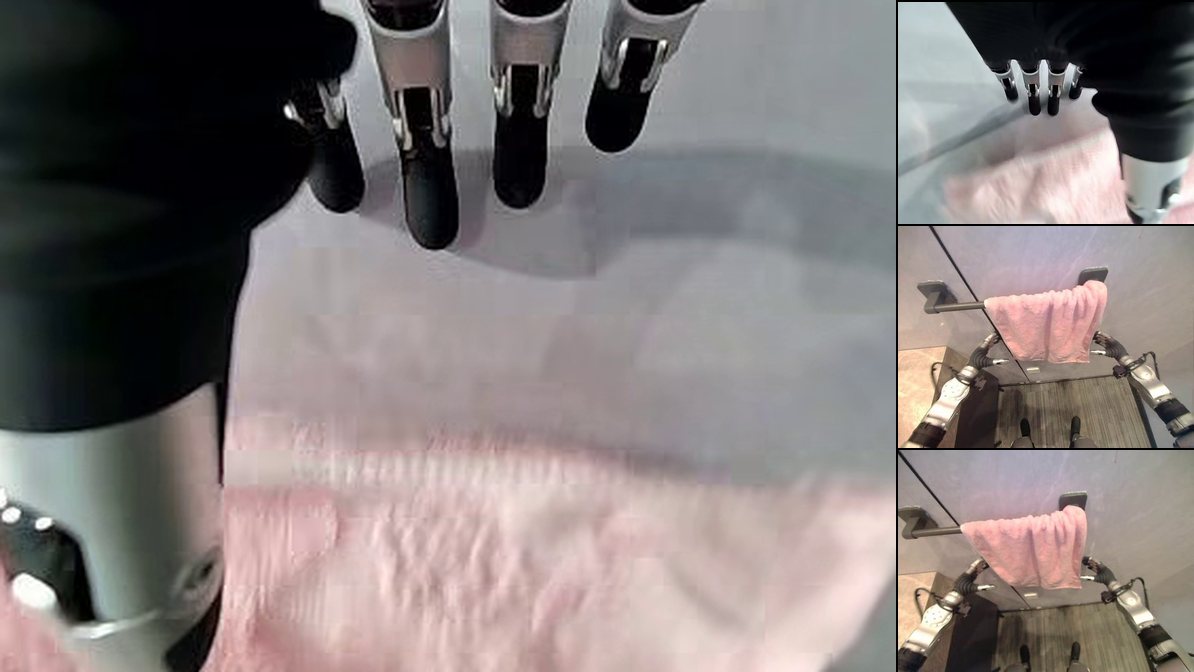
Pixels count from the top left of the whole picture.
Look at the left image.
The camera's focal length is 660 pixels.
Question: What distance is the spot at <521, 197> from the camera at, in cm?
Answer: 18.2cm

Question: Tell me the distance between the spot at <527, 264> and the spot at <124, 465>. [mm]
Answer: 149mm

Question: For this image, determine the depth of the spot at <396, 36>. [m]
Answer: 0.128m

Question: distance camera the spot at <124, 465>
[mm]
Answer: 70mm

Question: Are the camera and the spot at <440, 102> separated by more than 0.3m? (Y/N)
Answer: N

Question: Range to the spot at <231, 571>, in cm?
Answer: 20.5cm

